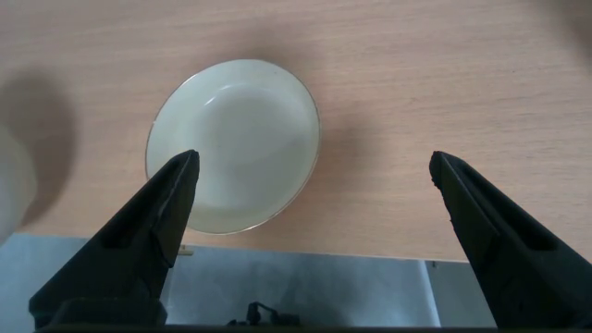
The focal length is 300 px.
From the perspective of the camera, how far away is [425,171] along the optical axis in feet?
0.730

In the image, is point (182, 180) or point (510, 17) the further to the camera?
point (510, 17)

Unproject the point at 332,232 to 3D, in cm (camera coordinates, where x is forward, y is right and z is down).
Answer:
(22.0, 2.8, 4.8)

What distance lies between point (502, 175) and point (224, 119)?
227 millimetres

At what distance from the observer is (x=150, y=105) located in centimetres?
30.4

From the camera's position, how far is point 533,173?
0.208m

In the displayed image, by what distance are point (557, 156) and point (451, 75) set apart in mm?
96

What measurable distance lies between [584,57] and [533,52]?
34 mm

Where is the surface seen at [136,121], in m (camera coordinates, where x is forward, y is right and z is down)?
(0.300, -0.157, -0.045)

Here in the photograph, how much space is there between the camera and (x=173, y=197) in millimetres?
93

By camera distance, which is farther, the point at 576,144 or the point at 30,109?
the point at 30,109

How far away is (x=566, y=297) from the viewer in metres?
0.060

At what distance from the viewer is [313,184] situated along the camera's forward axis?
23.7 cm

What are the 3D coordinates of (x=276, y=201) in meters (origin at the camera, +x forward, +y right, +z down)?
(0.234, -0.014, 0.027)

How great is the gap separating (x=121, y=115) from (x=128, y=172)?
2.76 inches

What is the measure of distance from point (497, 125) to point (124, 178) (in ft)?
1.035

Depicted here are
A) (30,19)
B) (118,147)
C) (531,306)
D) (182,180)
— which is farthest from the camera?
(30,19)

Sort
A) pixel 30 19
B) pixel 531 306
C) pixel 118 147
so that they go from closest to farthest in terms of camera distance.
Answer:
pixel 531 306 < pixel 118 147 < pixel 30 19

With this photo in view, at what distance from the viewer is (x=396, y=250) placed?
207 millimetres

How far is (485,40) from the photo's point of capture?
0.840 feet

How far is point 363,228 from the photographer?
0.711ft

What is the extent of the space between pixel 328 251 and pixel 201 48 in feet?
0.814

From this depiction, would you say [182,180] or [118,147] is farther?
[118,147]
